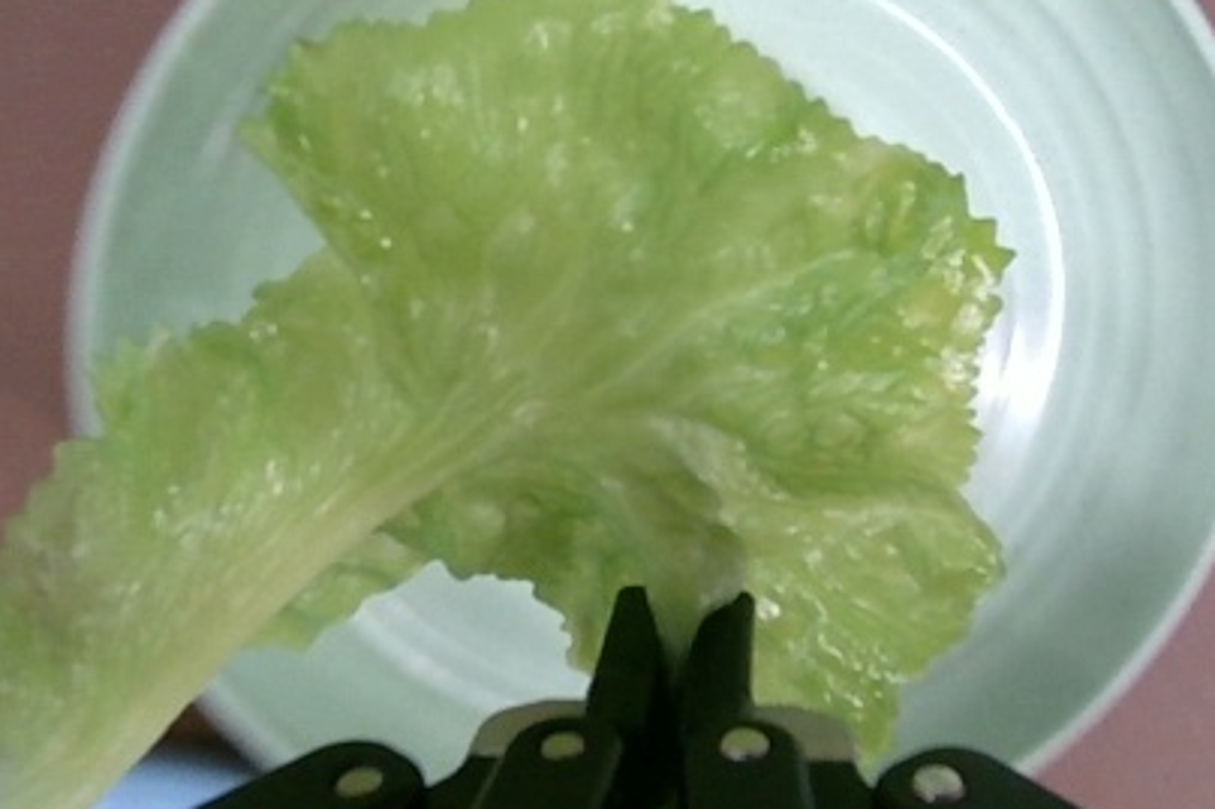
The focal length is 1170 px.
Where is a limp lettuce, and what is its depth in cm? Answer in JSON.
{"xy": [630, 323], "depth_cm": 14.5}
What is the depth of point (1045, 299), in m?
0.216
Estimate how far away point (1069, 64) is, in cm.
20.1
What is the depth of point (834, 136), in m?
0.156
